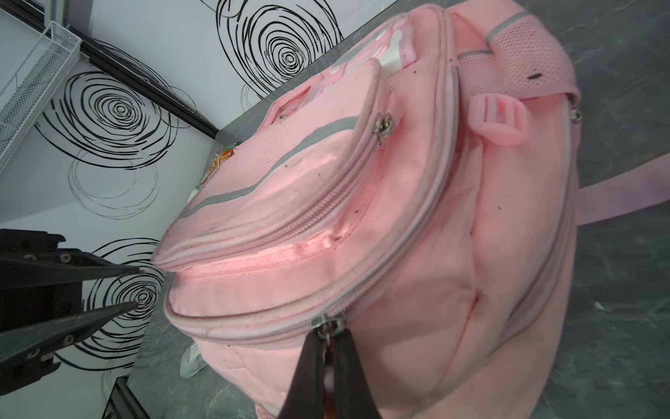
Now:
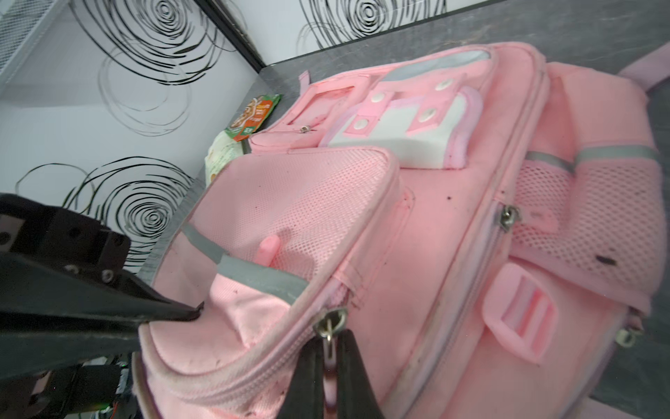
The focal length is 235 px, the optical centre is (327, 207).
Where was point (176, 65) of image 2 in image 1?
[139, 151]
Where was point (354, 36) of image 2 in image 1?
[284, 79]
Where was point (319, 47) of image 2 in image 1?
[260, 98]
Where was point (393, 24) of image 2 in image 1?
[310, 61]
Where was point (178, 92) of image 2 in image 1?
[145, 172]
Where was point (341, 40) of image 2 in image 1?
[275, 86]
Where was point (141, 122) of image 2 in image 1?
[115, 208]
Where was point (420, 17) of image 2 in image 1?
[327, 48]
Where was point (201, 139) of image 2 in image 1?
[175, 208]
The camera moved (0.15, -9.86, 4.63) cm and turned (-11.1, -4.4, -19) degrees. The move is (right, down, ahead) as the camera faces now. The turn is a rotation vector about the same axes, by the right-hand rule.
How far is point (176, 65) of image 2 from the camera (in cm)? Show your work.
In image 1: (139, 151)
Lens distortion: small, but non-square pixels can throw off triangulation
Depth ≈ 63.3 cm
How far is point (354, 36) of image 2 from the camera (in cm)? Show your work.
In image 1: (284, 79)
Lens distortion: small, but non-square pixels can throw off triangulation
Depth ≈ 51.8 cm
